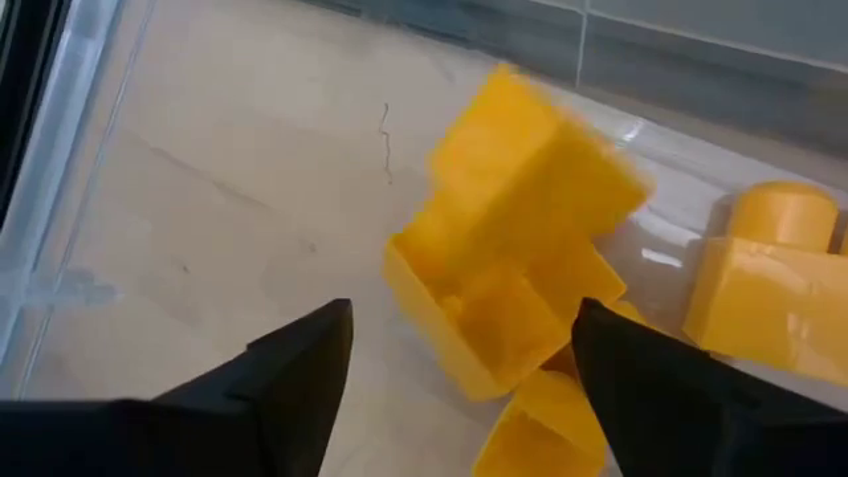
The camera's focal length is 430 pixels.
Operator: A tray lid slides in from the camera's right side. Which is hidden last: the two-stud yellow block located at 496,265 or the yellow-orange block located at 770,297?
[A] the yellow-orange block [B] the two-stud yellow block
Robot: [B] the two-stud yellow block
Operator: If the wrist rolled 180 degrees so the camera is upside down, would the yellow-orange block located at 770,297 show up to the right or left of the two-stud yellow block located at 496,265?
[A] left [B] right
Robot: [A] left
